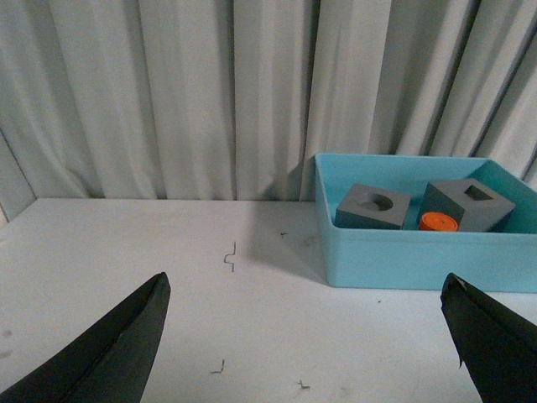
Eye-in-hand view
(1) In this wrist-cam shot, is the box seen at x=392, y=268 on the left or the right side of the fingers?
Solution: Right, as far as I can tell.
(2) From the camera, how far is the box seen at x=392, y=268?
Solution: Around 43.8 centimetres.
